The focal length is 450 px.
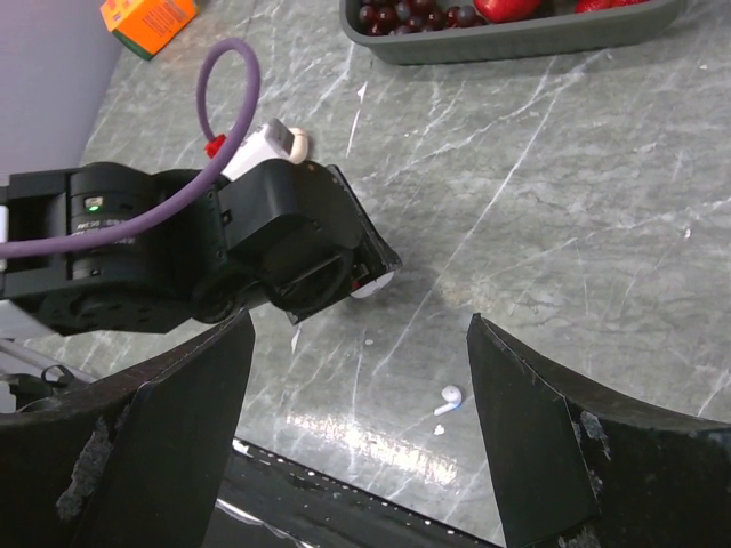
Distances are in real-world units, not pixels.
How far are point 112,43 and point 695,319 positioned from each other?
0.947m

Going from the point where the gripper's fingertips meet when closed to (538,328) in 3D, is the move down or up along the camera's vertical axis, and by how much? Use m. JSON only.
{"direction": "down", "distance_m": 0.031}

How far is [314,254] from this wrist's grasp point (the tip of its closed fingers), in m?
0.105

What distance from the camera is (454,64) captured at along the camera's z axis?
1.602ft

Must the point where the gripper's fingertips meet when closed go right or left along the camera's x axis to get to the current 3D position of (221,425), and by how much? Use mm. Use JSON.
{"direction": "left", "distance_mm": 36}

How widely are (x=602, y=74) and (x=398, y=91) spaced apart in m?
0.210

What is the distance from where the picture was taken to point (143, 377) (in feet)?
0.301

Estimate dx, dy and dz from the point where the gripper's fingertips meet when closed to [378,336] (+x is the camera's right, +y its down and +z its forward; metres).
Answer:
(0.010, 0.046, 0.297)

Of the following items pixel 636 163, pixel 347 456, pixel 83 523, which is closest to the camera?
pixel 83 523

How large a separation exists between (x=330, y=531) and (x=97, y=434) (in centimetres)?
40.9

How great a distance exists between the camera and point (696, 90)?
38.4 cm

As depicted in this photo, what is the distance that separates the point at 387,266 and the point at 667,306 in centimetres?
22.4

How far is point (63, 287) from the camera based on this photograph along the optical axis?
0.195 metres

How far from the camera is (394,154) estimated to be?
49.0 centimetres

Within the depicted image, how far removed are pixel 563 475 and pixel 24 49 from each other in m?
0.906

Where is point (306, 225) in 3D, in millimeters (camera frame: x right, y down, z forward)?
(-34, -23, 230)

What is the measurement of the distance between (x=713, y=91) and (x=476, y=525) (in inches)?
16.41

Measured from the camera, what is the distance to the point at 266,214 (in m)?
0.221

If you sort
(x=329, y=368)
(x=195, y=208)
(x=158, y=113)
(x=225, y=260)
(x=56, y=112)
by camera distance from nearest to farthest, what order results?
(x=225, y=260) → (x=195, y=208) → (x=329, y=368) → (x=158, y=113) → (x=56, y=112)

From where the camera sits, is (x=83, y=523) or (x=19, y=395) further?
(x=19, y=395)

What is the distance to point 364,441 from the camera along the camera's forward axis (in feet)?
1.394

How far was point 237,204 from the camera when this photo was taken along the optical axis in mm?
235

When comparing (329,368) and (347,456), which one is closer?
(347,456)

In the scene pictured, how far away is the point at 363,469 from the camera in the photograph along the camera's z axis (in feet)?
1.373

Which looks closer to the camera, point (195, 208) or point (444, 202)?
point (195, 208)

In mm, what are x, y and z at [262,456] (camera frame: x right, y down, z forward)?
(-116, 191, 463)

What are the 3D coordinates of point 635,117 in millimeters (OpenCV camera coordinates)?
(234, -138, 398)
